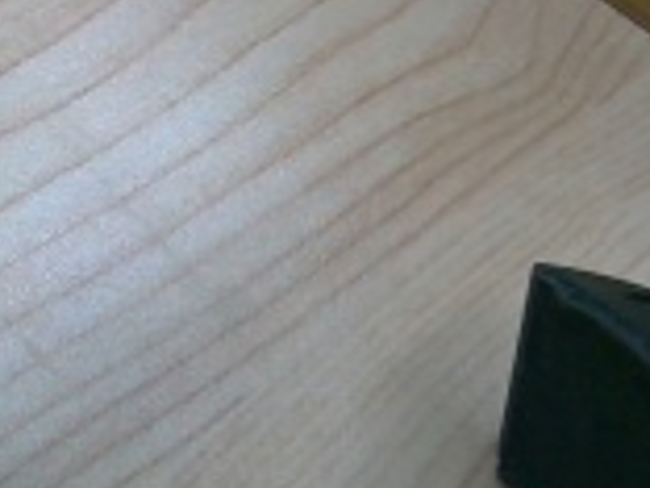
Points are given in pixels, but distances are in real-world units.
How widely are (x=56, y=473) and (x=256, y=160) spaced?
0.049 meters

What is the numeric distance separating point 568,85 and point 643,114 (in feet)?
0.035

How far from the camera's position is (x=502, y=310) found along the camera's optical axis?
11.8cm

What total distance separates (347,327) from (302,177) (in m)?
0.022

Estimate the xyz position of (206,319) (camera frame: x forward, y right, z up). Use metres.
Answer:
(0.108, -0.014, -0.009)

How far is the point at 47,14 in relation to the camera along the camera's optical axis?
127mm

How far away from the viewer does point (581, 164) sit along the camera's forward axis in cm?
13.2

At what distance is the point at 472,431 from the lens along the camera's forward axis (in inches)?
4.27

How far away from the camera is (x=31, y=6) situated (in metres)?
0.128

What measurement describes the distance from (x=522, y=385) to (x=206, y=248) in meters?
0.041

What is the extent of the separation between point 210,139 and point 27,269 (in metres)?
0.031

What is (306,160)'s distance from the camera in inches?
4.85

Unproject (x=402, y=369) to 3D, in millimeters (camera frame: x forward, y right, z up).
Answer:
(111, 9, -15)

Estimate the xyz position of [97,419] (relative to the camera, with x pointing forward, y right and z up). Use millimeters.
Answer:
(99, -25, -20)

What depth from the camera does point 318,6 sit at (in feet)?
0.453

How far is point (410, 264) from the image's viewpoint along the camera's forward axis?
11.8 centimetres

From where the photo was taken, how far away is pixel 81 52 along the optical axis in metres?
0.125
